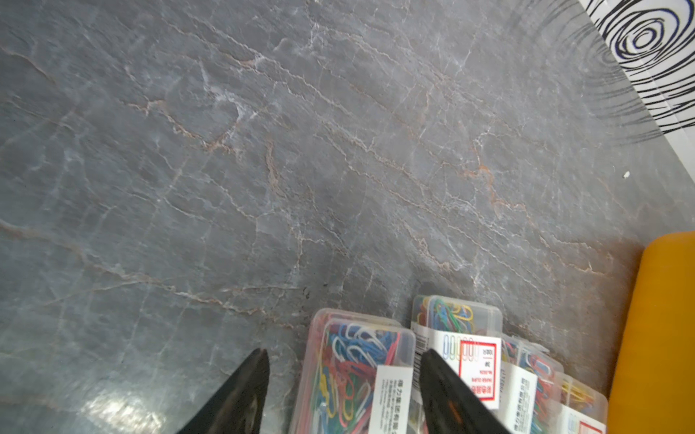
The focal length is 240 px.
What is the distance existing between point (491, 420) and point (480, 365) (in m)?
0.088

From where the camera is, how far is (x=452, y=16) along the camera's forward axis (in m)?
0.201

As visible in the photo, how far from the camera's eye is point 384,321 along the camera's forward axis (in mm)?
143

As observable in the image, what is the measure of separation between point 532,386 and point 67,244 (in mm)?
247

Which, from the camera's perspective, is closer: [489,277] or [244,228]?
[244,228]

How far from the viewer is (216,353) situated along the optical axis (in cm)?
11.2

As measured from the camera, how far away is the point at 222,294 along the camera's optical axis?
0.115 metres

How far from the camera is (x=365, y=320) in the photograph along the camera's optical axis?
139mm

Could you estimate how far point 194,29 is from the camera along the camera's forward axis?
125 millimetres

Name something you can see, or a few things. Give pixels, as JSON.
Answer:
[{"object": "end case", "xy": [353, 372]}, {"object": "storage box", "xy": [662, 319]}]

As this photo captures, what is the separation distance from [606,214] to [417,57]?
25.4 centimetres

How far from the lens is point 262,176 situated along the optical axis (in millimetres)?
129

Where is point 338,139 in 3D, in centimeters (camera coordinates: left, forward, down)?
(0.4, 14.8, -4.6)

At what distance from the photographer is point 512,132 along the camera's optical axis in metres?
0.212

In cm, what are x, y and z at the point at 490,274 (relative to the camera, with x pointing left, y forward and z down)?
(-10.8, 18.1, 3.8)

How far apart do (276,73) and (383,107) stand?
0.229ft

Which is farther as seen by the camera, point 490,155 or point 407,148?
point 490,155

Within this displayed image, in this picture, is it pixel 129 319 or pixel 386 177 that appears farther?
pixel 386 177
